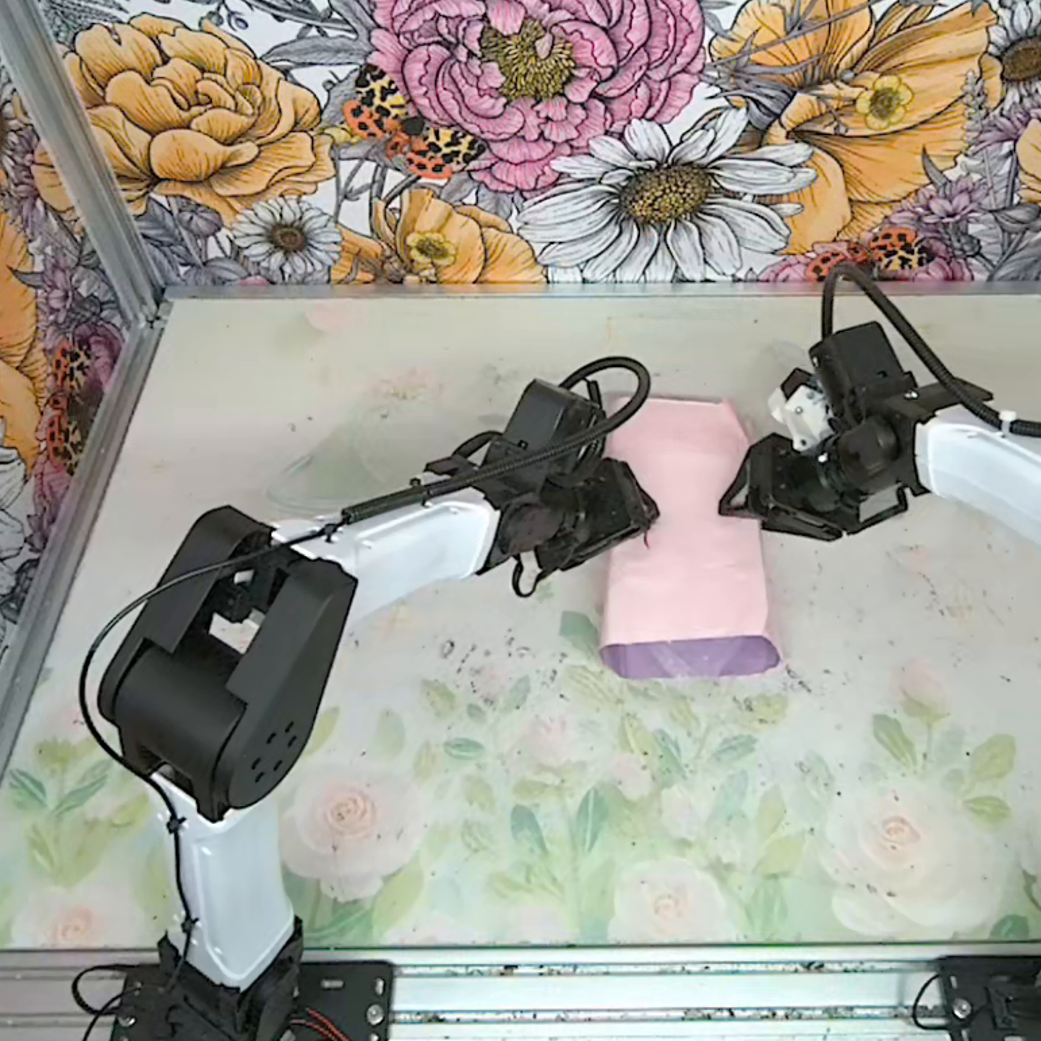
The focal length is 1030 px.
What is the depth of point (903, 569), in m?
1.001
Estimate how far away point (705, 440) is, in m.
1.012
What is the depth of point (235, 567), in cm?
55.8
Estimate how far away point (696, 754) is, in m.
0.886
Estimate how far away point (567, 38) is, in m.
1.034
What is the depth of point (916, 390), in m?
0.743
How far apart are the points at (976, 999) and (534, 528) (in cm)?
47.5
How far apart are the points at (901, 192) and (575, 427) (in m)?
0.604
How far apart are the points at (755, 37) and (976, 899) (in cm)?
80.4
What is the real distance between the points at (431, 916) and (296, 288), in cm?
77.0
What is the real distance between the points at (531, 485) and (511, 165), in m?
0.504
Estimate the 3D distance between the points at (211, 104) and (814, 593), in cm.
80.4
